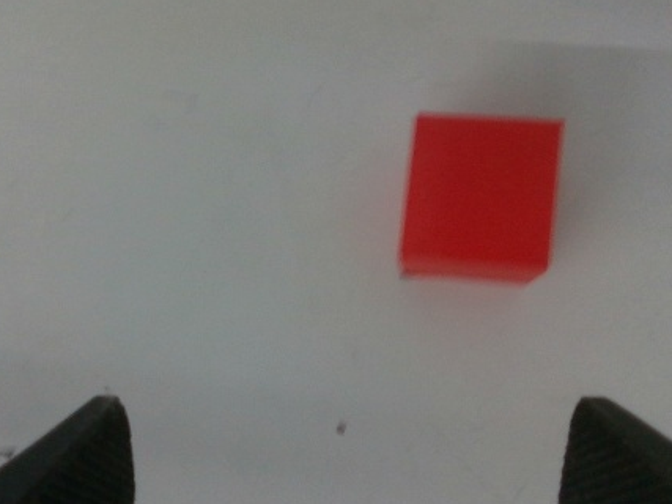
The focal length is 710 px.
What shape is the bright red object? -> A cube
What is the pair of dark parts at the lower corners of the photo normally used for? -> Grasping objects
Estimate the real-world distance between pixel (664,237) and pixel (432,293). -> 9.2 cm
What's the camera depth reading for pixel (664,237)? -> 28.3 cm
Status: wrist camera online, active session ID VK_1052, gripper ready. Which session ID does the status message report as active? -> The active session ID is VK_1052.
which is deeper pixel (432,293) or the red cube at (480,194) -> Pixel (432,293)
Not the pixel distance, the real one: how far is pixel (540,33) from the red cube at (480,194)? -> 9.2 cm
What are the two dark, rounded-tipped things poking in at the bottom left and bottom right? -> They are the fingers of a gripper.
